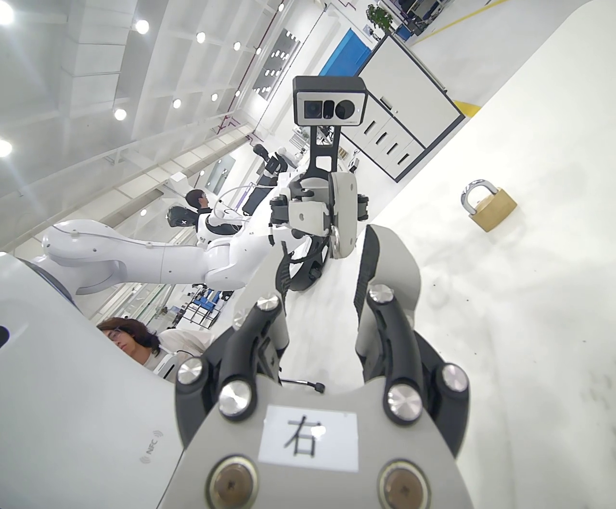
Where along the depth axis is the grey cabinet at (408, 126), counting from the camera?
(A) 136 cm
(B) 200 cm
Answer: B
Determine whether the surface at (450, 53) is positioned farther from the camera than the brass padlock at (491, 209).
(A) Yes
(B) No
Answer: A
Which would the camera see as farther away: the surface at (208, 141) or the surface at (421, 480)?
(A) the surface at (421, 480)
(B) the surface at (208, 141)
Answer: B
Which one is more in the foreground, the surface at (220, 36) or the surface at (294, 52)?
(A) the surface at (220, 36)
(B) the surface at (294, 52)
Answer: A
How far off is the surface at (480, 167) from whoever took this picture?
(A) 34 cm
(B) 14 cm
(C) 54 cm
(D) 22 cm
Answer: A
